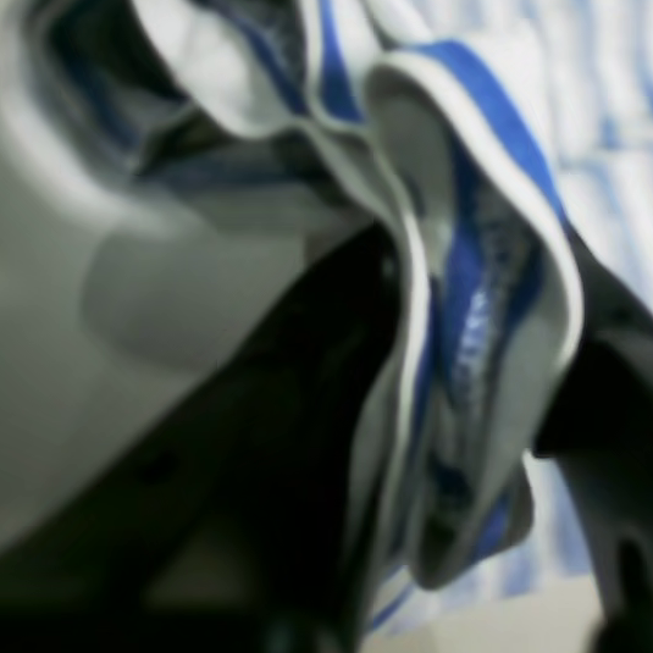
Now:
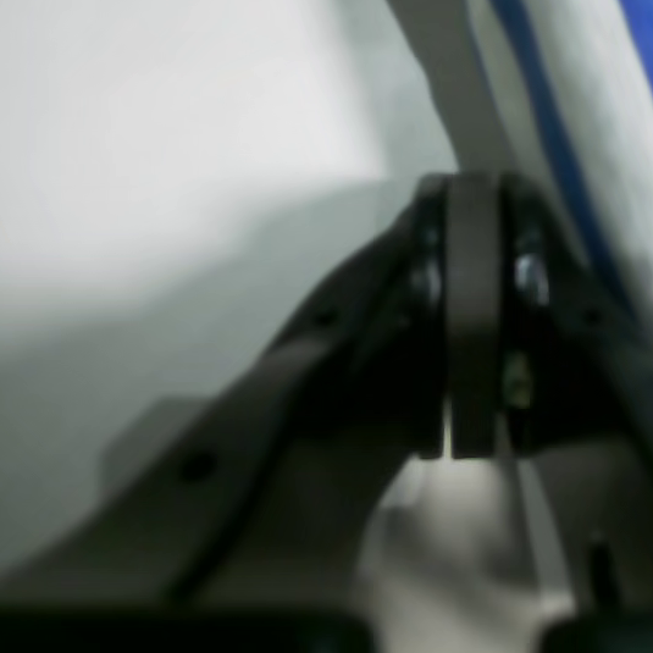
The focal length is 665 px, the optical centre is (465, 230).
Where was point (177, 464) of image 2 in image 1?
on the gripper
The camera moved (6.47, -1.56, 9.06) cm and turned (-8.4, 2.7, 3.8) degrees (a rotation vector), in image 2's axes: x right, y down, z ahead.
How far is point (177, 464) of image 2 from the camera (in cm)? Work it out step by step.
Same point in image 1: it moves with the camera, so can't triangulate
Estimated depth ≈ 6.4 cm
